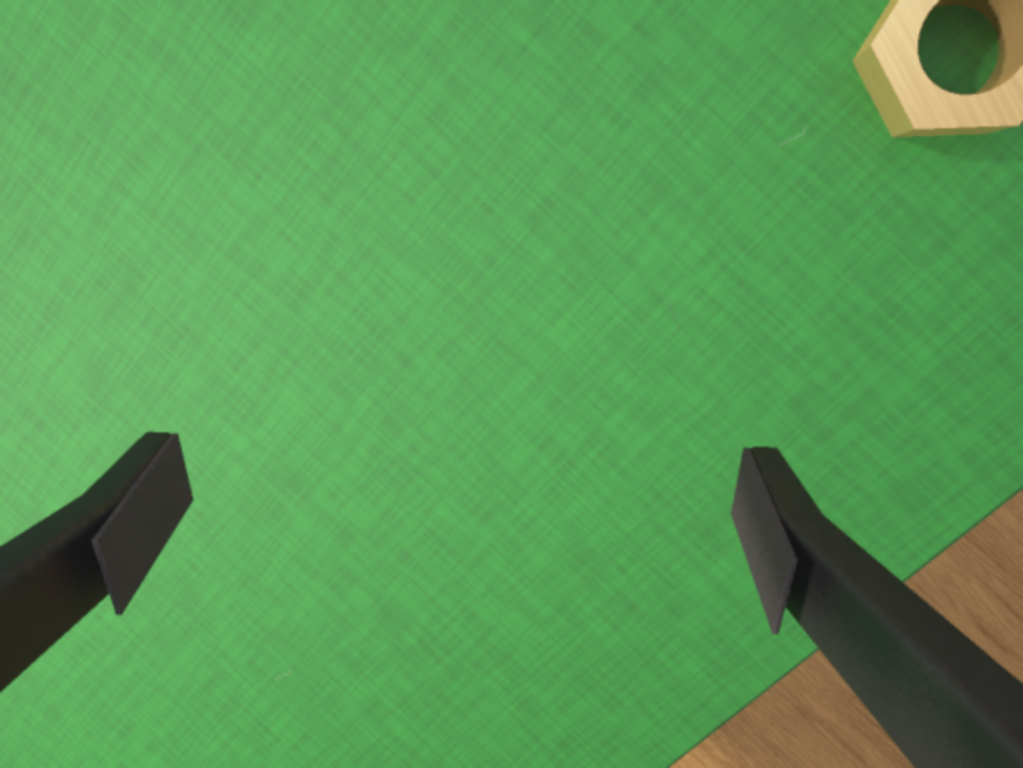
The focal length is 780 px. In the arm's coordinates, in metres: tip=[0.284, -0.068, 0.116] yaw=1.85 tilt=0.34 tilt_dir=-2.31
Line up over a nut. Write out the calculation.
Nut: pixel (921, 100)
Going straight down, the gripper lands at: (563, 349)
Error right in the picture ~ 0.086 m
Error up in the picture ~ 0.067 m
Picture right, in the arm's axes = (cos(yaw), sin(yaw)) = (cos(1.85), sin(1.85)) = (-0.276, 0.961)
Picture up, in the arm's axes = (-sin(yaw), cos(yaw)) = (-0.961, -0.276)
Move = error right * picture right + error up * picture up = 0.086 * (-0.276, 0.961) + 0.067 * (-0.961, -0.276) = (-0.088, 0.064) m
Target = tip + move = (0.284, -0.068) + (-0.088, 0.064) = (0.196, -0.004) m
Length of the move = sqrt((-0.088)**2 + 0.064**2) = 0.109 m
Lined up before moving (within 0.02 m)? 0.109 >= 0.02, so no
